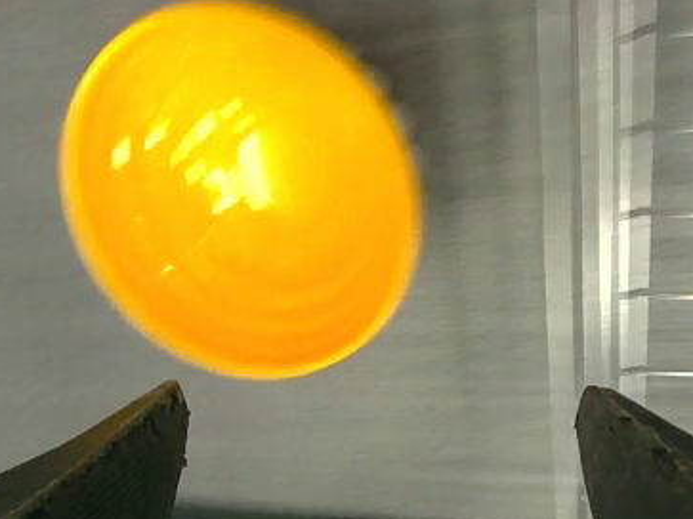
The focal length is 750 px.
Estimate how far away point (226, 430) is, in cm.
37.8
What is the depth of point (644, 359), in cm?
30.3
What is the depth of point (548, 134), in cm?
27.8
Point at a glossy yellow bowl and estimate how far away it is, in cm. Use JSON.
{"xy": [241, 195], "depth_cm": 27.6}
